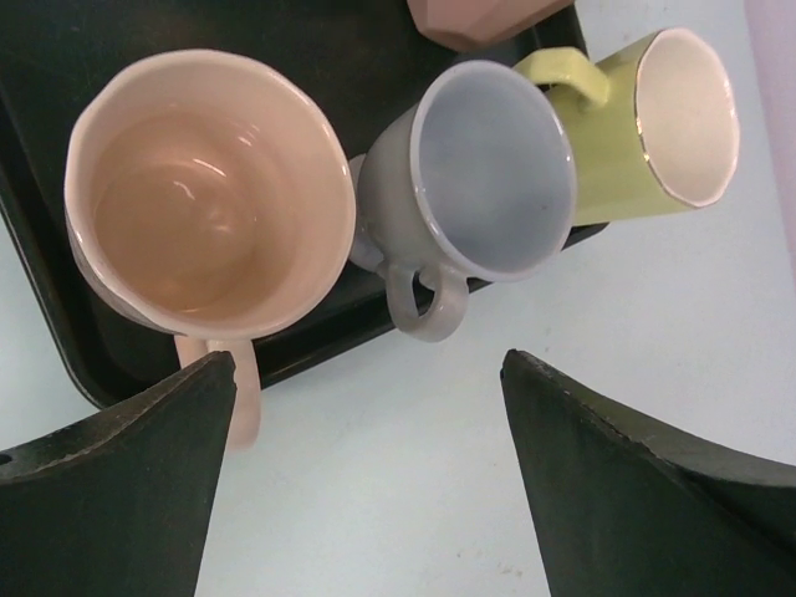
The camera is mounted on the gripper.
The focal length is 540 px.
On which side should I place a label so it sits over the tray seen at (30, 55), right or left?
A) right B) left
B
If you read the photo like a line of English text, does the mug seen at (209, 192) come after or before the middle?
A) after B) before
B
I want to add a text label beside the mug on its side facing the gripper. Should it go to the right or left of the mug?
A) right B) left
A
